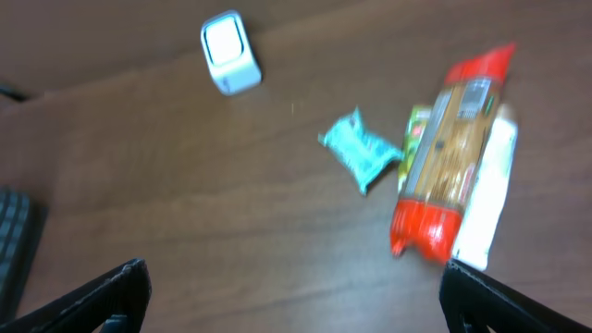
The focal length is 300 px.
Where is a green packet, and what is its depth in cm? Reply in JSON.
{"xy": [422, 110], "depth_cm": 43.6}
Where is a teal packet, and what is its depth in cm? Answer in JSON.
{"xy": [363, 151], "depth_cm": 45.1}
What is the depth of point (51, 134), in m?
0.765
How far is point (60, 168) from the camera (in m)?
0.702
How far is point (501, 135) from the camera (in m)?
0.381
